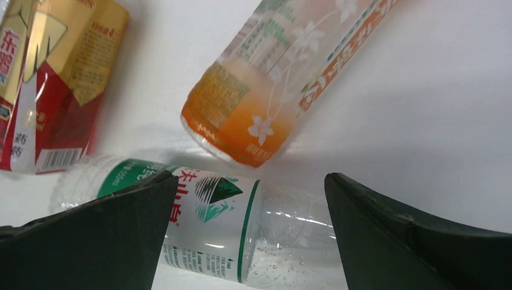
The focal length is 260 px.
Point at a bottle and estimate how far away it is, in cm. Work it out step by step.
Pixel: (249, 235)
Endpoints: (191, 270), (215, 173)
Apparent size = √((215 - 191)² + (270 - 173)²) = 100 px
Real size ≈ 5.6 cm
Distance from the camera = focal length × real size / apparent size = 260 × 5.6 / 100 = 14.6 cm
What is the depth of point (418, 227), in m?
0.07
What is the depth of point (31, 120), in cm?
16.8
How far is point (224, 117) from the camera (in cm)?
13.4
